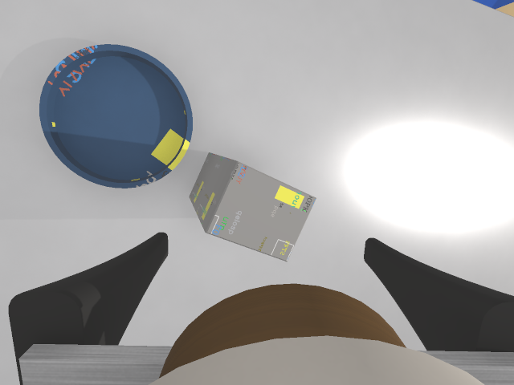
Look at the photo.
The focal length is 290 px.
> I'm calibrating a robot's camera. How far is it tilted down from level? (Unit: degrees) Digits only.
70
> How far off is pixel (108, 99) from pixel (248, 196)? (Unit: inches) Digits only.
6
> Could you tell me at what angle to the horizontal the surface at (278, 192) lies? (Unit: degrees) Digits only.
0
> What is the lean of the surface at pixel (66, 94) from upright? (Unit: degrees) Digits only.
90
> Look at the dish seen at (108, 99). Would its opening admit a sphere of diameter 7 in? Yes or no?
No.
